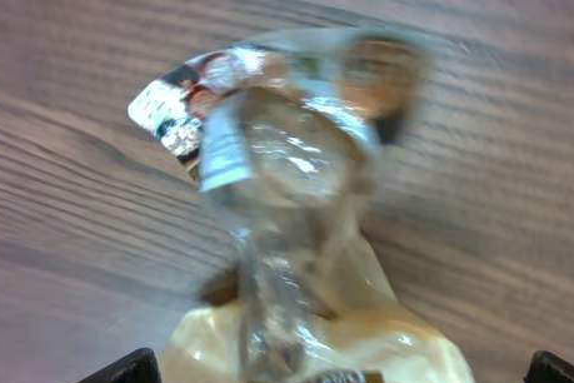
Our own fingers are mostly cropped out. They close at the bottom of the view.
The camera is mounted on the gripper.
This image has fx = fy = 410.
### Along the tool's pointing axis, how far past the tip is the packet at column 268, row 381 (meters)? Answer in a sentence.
Moving straight along its axis, the tool tip reaches the level of the packet at column 268, row 381 after 0.062 meters.

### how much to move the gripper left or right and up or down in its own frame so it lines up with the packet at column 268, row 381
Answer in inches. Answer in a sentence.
The sideways and vertical offset from the gripper's axis to the packet at column 268, row 381 is 1.3 inches to the left and 2.6 inches down.

